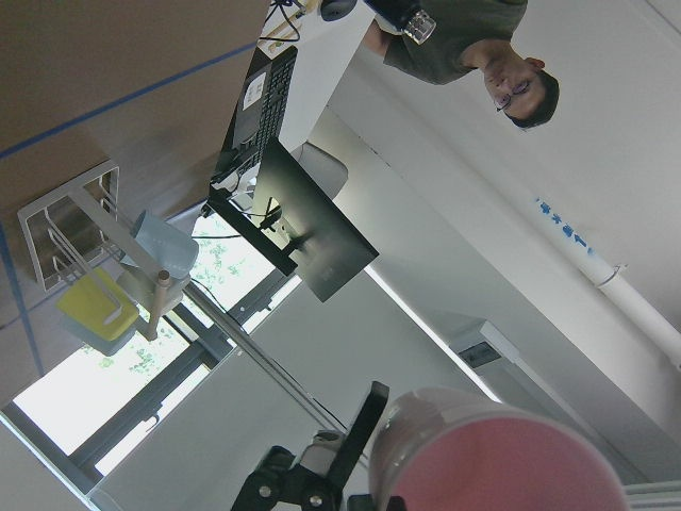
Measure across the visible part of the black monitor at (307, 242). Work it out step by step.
Actual size: about 31.2 cm
Edges: (255, 186), (344, 283)
Size in pixels = sqrt((344 - 255)^2 + (283 - 186)^2) = 132 px
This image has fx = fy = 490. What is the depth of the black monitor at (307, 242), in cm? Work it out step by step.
Distance from the camera = focal length * actual size / size in pixels = 490 * 31.2 / 132 = 115.8 cm
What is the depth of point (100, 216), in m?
0.606
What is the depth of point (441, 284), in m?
2.620
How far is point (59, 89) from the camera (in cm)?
47.6
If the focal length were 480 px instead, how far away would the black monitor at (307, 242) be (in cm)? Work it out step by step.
Distance from the camera = focal length * actual size / size in pixels = 480 * 31.2 / 132 = 113.5 cm
